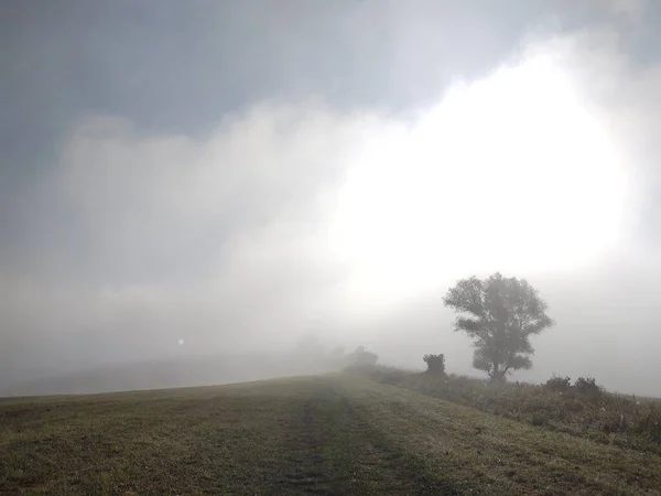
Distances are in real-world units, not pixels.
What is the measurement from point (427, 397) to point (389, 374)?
2865 centimetres

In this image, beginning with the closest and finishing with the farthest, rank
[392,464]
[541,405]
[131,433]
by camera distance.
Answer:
[392,464], [131,433], [541,405]

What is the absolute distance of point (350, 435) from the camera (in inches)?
1041

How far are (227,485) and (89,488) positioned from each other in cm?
642

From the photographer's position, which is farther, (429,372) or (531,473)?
(429,372)

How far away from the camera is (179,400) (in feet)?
132

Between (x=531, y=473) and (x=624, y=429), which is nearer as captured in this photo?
(x=531, y=473)

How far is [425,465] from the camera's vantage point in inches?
733

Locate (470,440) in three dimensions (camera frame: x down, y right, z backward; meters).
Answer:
(12.42, 9.07, -22.86)

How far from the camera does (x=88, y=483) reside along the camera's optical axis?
57.5 ft

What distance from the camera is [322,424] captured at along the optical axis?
100 feet

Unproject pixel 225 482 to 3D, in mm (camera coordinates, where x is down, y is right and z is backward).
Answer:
(12113, -5444, -18312)

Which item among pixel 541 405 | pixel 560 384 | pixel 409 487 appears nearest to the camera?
pixel 409 487

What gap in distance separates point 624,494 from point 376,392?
35.0 meters

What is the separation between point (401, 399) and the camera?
40.5 meters

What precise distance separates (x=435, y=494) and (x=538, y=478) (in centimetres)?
489

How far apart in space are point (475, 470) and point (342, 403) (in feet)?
79.8

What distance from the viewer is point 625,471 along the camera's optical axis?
643 inches

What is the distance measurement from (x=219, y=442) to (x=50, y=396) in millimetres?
37833

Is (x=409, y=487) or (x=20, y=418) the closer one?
(x=409, y=487)

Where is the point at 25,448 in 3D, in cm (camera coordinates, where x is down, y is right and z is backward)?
(1269, -1933, -2245)

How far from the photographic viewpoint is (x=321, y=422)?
31.4 m

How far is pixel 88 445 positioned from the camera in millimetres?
23125
